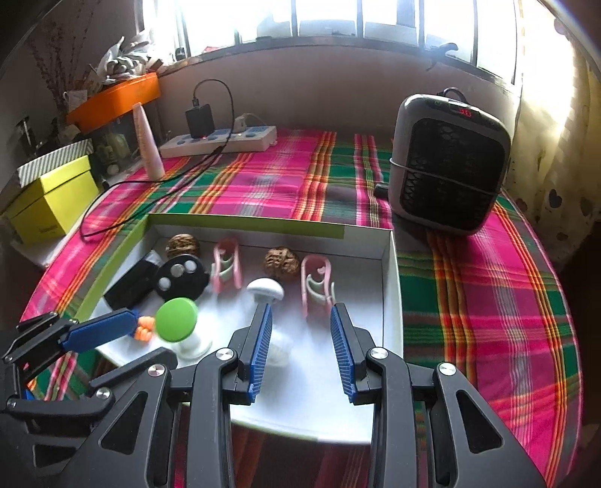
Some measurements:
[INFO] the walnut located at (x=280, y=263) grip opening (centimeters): 3
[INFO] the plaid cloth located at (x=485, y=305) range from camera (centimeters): 15
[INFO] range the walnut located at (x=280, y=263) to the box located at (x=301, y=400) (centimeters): 10
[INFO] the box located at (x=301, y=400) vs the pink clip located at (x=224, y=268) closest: box
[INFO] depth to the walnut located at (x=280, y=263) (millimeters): 165
